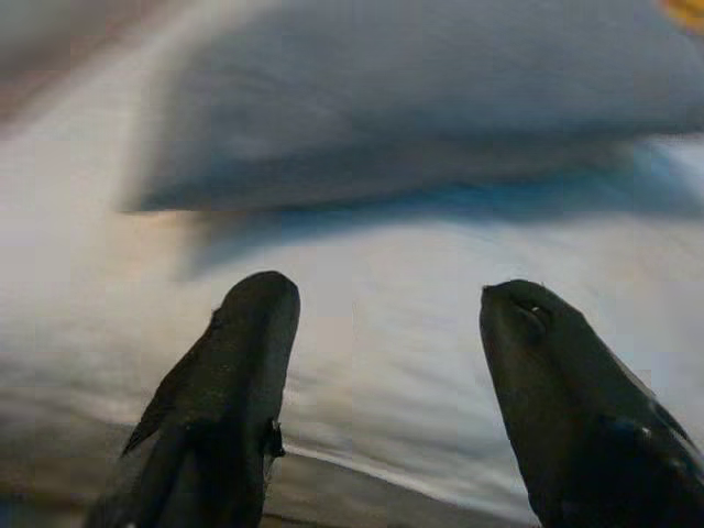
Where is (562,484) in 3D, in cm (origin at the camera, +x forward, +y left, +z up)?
(6.8, -3.2, -3.4)

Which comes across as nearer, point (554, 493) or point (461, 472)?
point (554, 493)

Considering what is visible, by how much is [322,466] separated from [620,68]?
1.151ft

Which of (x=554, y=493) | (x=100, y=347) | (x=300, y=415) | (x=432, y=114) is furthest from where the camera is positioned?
(x=100, y=347)

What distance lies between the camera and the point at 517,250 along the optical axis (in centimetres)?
35.1

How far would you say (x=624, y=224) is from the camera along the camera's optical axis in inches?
13.86

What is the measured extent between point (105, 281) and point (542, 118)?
0.378 meters

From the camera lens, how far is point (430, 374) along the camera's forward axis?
31.1cm

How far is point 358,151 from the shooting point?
0.313 meters

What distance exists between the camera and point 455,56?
28.6 centimetres

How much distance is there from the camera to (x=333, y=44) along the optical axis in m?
0.298

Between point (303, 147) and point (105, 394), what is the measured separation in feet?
0.893

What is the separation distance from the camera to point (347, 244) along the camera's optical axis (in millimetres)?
377

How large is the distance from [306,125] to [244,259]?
14.0cm

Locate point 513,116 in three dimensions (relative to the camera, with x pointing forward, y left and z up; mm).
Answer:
(288, -101, 95)

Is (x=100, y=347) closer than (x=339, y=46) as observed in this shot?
No

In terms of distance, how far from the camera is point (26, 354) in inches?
15.59

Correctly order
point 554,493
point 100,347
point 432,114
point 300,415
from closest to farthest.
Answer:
point 554,493 < point 432,114 < point 300,415 < point 100,347

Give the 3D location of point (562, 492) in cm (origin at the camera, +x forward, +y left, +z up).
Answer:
(6.8, -3.2, -3.5)

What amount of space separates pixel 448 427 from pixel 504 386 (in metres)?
0.238

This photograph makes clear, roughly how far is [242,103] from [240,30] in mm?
56

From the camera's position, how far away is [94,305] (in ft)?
1.274
